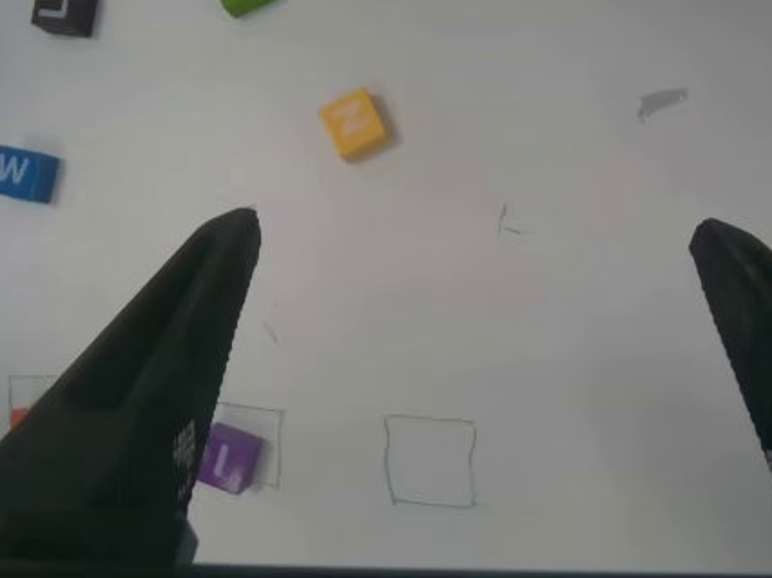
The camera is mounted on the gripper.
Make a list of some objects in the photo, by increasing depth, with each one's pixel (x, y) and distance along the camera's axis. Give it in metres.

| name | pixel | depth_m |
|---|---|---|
| purple letter cube | [229, 459] | 0.320 |
| yellow letter cube | [354, 124] | 0.321 |

